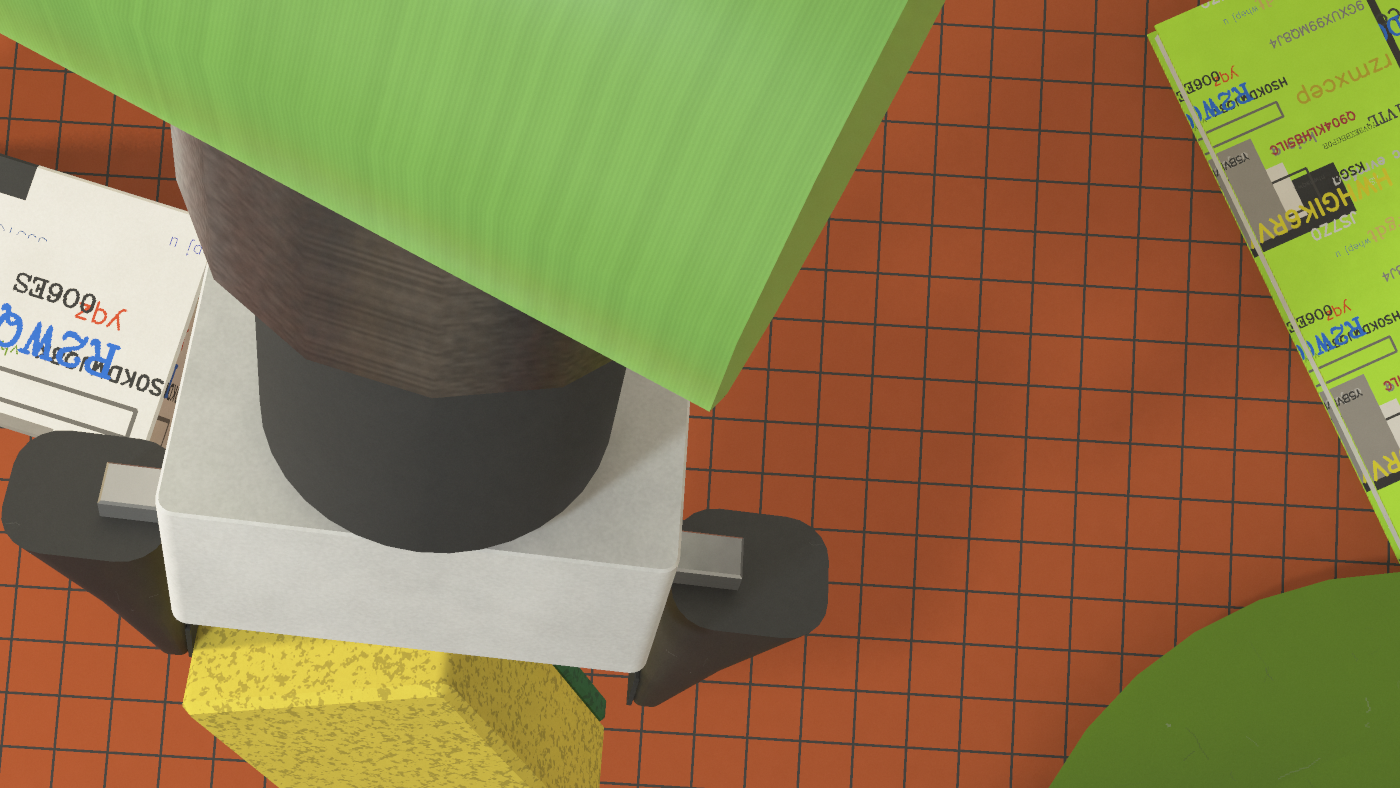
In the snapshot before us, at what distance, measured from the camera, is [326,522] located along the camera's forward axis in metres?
0.334

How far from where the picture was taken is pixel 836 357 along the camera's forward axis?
618 millimetres

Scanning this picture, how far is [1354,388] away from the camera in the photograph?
0.607m

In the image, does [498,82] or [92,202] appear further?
[92,202]

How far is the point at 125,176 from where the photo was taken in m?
0.623

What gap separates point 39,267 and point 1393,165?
0.393m

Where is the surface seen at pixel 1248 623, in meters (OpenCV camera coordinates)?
(0.160, 0.067, 0.594)

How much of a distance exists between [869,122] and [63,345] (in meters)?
0.352

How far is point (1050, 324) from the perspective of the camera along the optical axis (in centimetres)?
61.9

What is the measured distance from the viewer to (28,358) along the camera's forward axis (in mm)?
537

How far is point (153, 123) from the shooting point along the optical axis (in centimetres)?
62.5

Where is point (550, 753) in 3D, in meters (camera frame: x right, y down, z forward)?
(-0.034, 0.081, 0.458)

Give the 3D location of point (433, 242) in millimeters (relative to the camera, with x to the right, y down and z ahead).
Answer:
(-29, -16, 219)

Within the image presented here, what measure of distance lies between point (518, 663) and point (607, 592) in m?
0.105

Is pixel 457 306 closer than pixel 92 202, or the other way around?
pixel 457 306

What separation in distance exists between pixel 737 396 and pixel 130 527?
0.265 metres

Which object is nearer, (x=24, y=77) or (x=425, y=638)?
(x=425, y=638)

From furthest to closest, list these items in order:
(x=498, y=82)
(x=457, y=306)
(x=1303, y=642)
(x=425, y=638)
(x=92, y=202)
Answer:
(x=1303, y=642)
(x=92, y=202)
(x=425, y=638)
(x=457, y=306)
(x=498, y=82)

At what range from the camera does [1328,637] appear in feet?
1.956

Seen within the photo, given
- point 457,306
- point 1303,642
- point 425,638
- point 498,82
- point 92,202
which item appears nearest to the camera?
point 498,82

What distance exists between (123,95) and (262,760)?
0.807ft

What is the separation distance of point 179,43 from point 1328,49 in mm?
484

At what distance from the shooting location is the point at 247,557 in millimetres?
342
